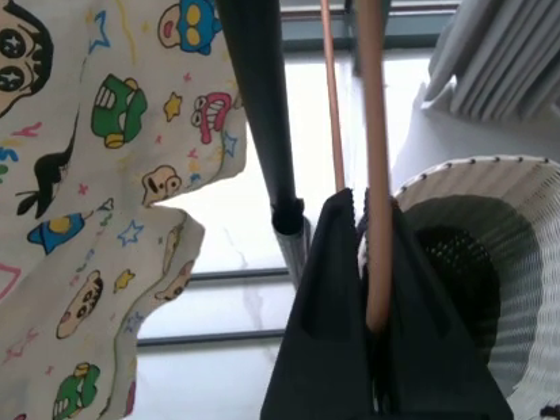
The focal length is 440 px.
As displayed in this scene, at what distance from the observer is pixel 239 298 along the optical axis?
0.986 m

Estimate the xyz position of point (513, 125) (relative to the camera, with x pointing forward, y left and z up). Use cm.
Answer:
(103.6, -57.3, 20.8)

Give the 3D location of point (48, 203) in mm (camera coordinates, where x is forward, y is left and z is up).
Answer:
(239, 119, 3)

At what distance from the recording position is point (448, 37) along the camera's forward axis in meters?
0.902

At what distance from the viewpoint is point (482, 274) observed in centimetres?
86.6

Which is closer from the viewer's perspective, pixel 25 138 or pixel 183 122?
pixel 25 138

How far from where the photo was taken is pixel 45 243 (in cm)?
25.8

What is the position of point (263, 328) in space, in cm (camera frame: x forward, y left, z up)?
(96.9, 3.3, -25.9)

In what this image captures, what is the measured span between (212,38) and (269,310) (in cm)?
75.0

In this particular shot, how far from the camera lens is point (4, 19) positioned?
0.168m

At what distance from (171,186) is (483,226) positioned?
0.649 meters

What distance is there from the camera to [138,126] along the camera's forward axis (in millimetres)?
299

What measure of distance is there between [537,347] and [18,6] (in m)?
0.750

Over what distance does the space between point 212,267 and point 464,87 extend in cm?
69.7

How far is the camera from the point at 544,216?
68.8cm

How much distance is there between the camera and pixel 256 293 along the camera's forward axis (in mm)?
987

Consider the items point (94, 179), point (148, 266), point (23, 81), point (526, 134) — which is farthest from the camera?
point (526, 134)

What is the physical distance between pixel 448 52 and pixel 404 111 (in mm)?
181

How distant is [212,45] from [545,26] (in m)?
0.715

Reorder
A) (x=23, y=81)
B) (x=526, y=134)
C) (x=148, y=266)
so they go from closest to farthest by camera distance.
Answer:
(x=23, y=81) < (x=148, y=266) < (x=526, y=134)

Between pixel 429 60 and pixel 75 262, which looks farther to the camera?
pixel 429 60

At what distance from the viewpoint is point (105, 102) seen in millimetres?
260

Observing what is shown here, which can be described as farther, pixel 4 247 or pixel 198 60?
pixel 198 60
